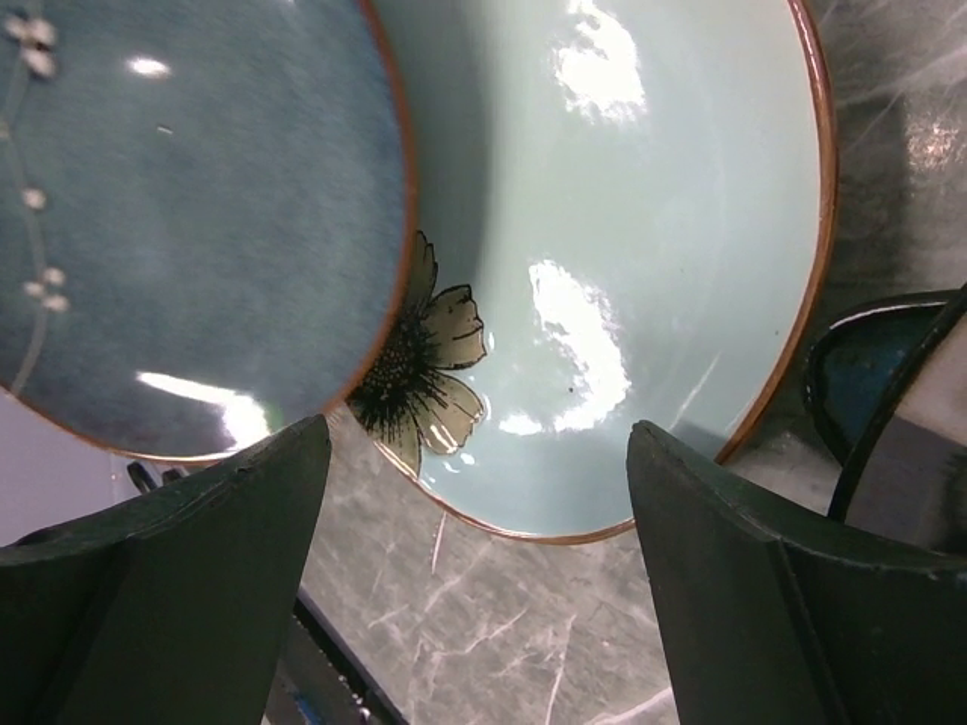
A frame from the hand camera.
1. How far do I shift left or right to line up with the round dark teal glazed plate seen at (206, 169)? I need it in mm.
left: 97
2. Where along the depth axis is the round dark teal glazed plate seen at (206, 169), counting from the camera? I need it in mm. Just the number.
206
